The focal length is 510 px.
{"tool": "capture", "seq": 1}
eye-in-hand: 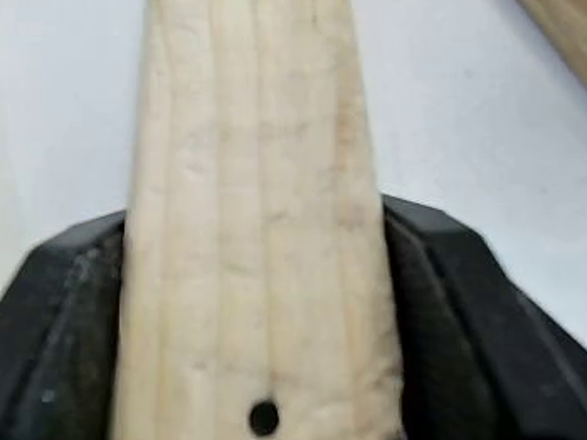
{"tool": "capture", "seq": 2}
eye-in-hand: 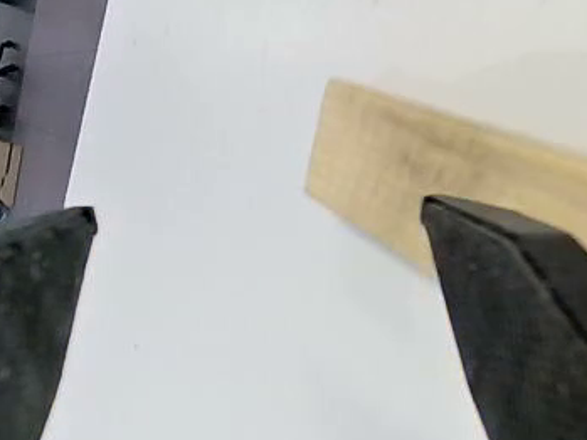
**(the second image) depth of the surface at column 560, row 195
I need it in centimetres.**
Around 12.6 cm.

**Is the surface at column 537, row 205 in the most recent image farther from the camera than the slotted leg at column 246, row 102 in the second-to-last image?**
Yep.

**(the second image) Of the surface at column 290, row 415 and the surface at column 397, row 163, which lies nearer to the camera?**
The surface at column 397, row 163.

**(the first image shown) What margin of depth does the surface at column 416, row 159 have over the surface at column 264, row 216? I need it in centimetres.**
Around 2.9 cm.

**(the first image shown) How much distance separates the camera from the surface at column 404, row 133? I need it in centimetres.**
Around 11.2 cm.

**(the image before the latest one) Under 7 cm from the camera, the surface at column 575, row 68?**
Nope.

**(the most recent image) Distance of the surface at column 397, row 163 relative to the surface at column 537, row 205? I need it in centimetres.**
Around 4.4 cm.

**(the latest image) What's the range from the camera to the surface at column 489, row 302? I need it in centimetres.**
Around 7.9 cm.

